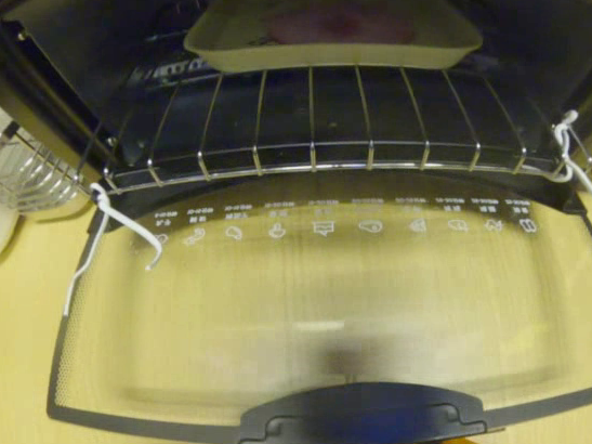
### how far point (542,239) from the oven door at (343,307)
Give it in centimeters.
Approx. 13.3 cm

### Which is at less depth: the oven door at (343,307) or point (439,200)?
The oven door at (343,307)

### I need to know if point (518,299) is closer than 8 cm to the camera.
No

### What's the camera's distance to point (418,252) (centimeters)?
Approx. 17.7 cm

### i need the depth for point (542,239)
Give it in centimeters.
Approx. 17.3 cm

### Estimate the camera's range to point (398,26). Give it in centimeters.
Approx. 18.4 cm

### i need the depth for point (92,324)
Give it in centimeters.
Approx. 17.4 cm

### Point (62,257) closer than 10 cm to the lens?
No

